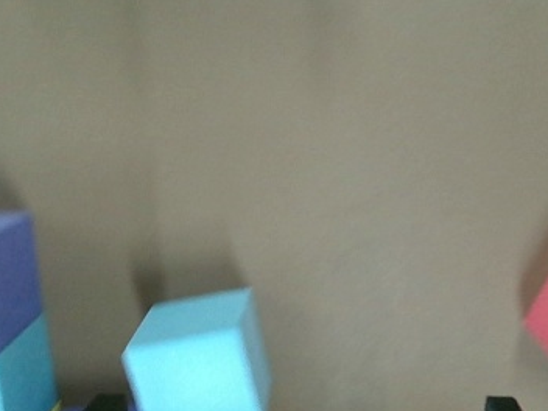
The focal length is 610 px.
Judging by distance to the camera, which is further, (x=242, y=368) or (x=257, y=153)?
(x=257, y=153)

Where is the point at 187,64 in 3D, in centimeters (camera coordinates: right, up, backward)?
(-4.6, 7.7, -33.6)

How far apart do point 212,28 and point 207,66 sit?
2.0 cm

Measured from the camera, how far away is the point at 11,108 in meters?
0.35

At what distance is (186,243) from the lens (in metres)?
0.36

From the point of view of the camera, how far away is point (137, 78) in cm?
34.0

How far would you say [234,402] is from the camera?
31.2 cm

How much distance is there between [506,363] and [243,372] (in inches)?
6.74

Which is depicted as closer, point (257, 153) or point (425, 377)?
point (257, 153)

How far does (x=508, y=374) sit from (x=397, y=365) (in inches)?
2.81

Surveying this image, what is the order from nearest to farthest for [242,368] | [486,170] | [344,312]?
[242,368] < [486,170] < [344,312]

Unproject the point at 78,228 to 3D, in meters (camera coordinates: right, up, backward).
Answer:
(-0.111, -0.013, -0.360)

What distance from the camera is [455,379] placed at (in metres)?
0.37

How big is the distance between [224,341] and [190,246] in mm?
73

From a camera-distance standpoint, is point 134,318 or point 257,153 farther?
point 134,318

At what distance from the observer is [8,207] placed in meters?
0.36

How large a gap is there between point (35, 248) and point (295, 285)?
151mm

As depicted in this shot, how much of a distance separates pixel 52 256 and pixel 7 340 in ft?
0.18

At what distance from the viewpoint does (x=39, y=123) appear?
1.142ft

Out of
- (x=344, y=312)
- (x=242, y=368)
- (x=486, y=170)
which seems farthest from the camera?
(x=344, y=312)

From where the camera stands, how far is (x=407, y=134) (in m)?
0.34

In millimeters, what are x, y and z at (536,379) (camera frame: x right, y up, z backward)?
(167, -111, -367)

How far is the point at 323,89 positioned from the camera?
335mm
